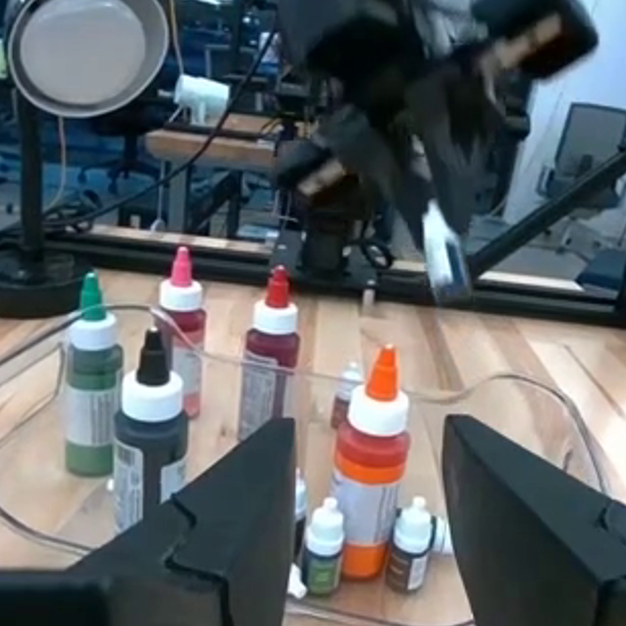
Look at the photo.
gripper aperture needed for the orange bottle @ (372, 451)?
3.3 cm

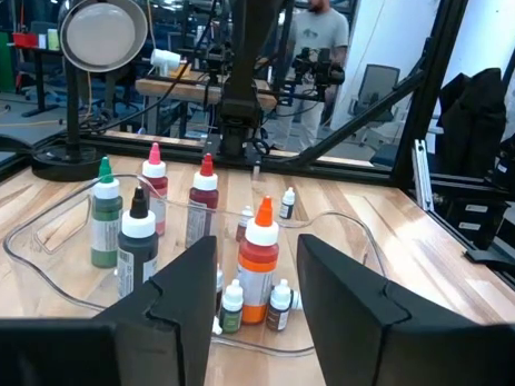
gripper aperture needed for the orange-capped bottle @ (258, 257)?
3.4 cm

